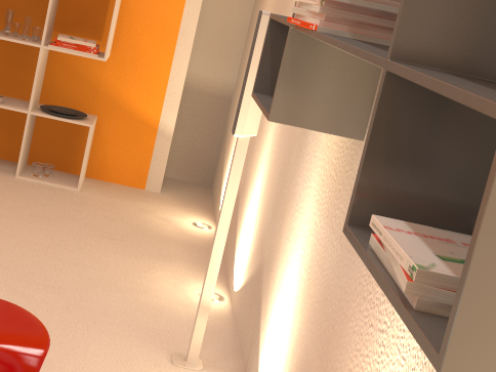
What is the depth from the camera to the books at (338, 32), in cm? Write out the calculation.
Edges: (286, 18), (389, 42)
True size across the view ≈ 24.3 cm
Size in pixels = √((389 - 286)² + (42 - 18)²) = 106 px
Focal length ≈ 910 px
Depth = focal length · true size / size in pixels = 910 · 24.3 / 106 = 208.6 cm
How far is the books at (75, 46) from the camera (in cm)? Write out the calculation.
Edges: (52, 42), (98, 50)
True size across the view ≈ 27.8 cm
Size in pixels = √((98 - 52)² + (50 - 42)²) = 47 px
Depth = focal length · true size / size in pixels = 910 · 27.8 / 47 = 538.3 cm
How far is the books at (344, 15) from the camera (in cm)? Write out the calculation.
Edges: (292, 8), (394, 23)
True size across the view ≈ 23.8 cm
Size in pixels = √((394 - 292)² + (23 - 8)²) = 103 px
Depth = focal length · true size / size in pixels = 910 · 23.8 / 103 = 210.3 cm
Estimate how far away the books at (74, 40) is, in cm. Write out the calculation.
Edges: (56, 37), (96, 44)
True size across the view ≈ 24.1 cm
Size in pixels = √((96 - 56)² + (44 - 37)²) = 41 px
Depth = focal length · true size / size in pixels = 910 · 24.1 / 41 = 534.9 cm
